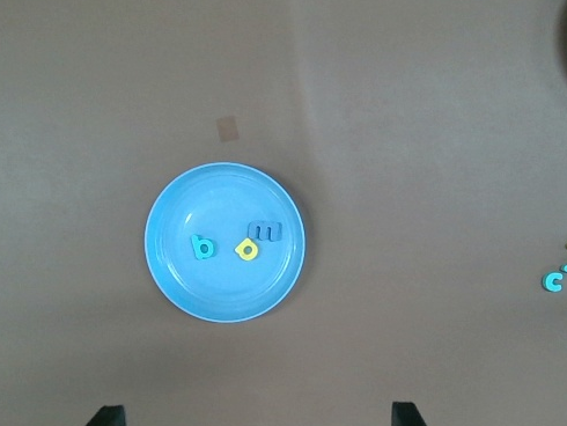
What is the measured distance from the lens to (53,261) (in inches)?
22.91

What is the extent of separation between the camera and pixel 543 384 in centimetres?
57.0

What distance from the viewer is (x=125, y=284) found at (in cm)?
58.1

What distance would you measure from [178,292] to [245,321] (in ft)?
0.308

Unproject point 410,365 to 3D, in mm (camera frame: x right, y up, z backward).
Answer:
(166, -200, -574)

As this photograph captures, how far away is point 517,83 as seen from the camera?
0.563 metres

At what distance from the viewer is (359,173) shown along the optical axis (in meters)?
0.570

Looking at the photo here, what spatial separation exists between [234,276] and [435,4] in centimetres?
42.0

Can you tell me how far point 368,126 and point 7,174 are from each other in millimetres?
464

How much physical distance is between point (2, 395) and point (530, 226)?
0.730 m

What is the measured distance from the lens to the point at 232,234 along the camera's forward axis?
571mm

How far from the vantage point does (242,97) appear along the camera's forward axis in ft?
1.873

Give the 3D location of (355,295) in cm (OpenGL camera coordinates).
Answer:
(9.4, -10.7, -57.3)

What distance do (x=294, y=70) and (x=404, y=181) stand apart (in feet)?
0.640

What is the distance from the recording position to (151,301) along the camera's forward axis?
0.580 meters

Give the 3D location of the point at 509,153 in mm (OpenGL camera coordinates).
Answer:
(285, 75, -564)

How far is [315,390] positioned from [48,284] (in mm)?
378

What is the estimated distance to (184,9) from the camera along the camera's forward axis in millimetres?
569
